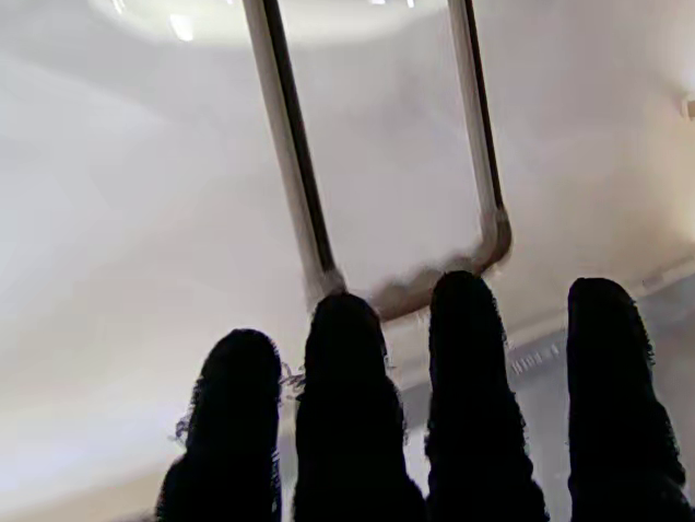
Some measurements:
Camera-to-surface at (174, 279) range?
44.6 cm

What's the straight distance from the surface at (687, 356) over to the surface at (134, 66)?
62.2 cm

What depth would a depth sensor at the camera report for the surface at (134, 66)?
43.4 cm

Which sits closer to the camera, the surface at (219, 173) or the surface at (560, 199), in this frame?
The surface at (219, 173)

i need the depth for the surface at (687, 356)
63.9 cm

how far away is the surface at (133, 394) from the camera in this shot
44.2 cm

